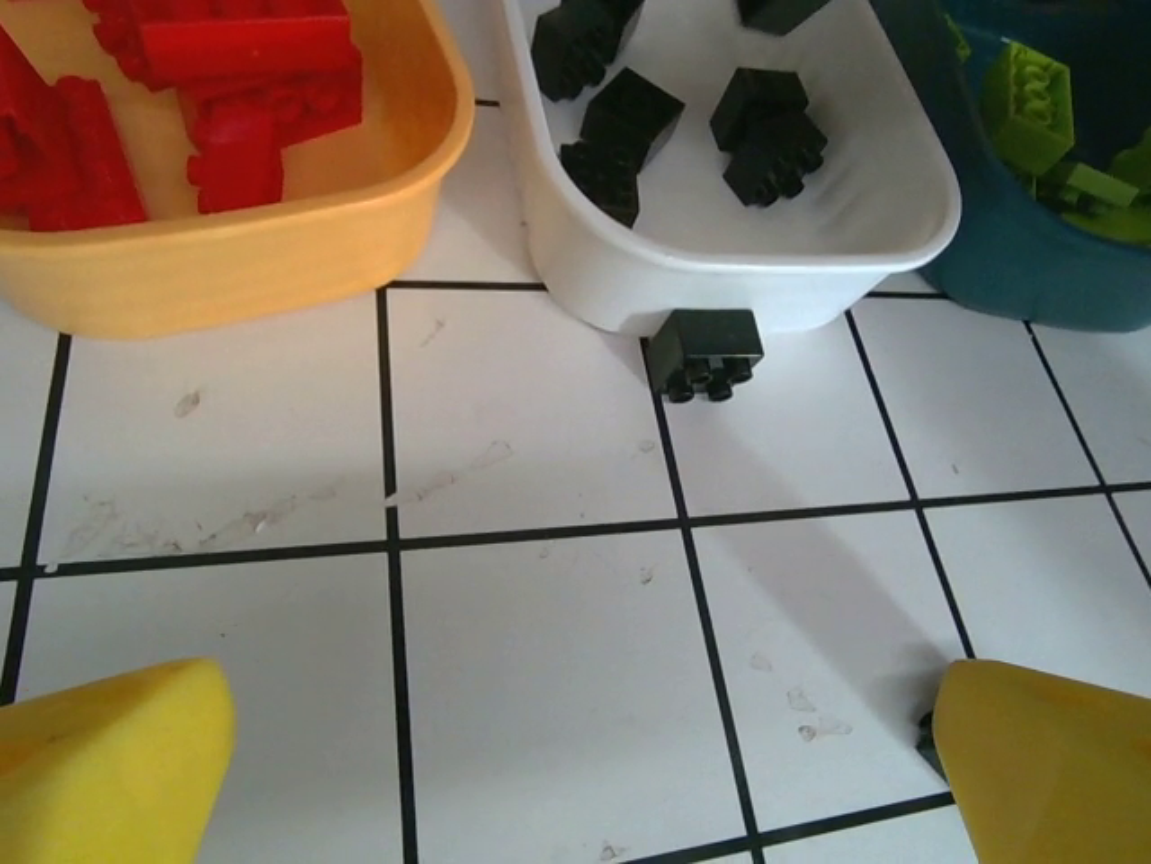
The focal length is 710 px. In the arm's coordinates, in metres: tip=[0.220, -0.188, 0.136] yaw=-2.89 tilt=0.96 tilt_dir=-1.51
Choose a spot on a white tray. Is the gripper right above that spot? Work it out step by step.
White tray: at (873, 216)
Where the gripper would land: (459, 751)
Error right in the picture ≈ 0.153 m
Error up in the picture ≈ 0.206 m
Picture right, in the arm's axes = (cos(yaw), sin(yaw)) = (cos(-2.89), sin(-2.89)) = (-0.969, -0.249)
Picture up, in the arm's axes = (-sin(yaw), cos(yaw)) = (0.249, -0.969)
Move = error right × picture right + error up × picture up = 0.153 × (-0.969, -0.249) + 0.206 × (0.249, -0.969) = (-0.097, -0.238) m
Target = tip + move = (0.220, -0.188) + (-0.097, -0.238) = (0.123, -0.426) m
Length of the move = √((-0.097)² + (-0.238)²) = 0.257 m
Lined up (within 0.02 m)? 0.257 ≥ 0.02, so no
